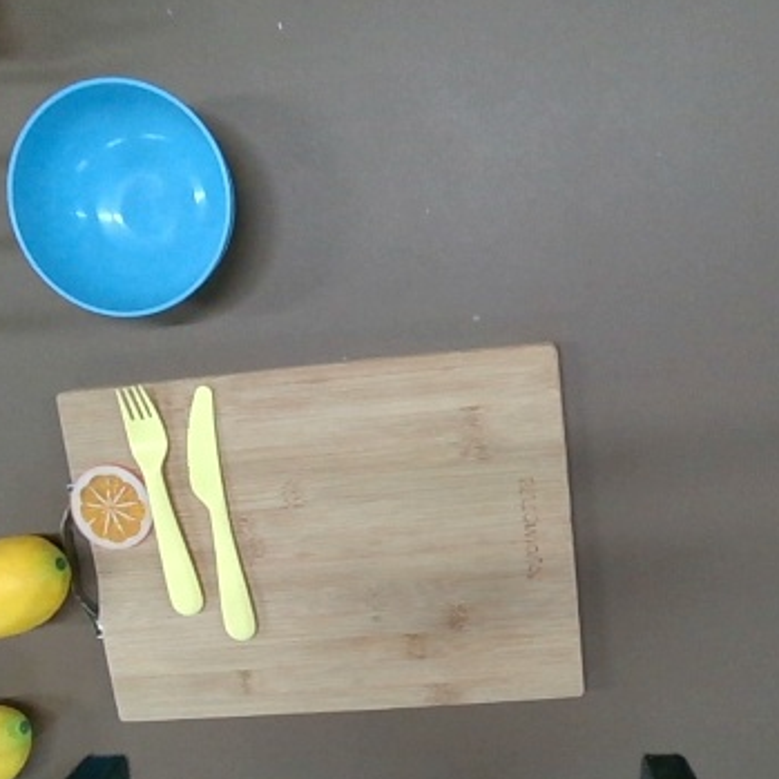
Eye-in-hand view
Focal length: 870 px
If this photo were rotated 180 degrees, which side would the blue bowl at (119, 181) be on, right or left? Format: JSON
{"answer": "right"}
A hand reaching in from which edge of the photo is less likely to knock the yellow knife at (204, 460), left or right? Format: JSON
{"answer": "right"}
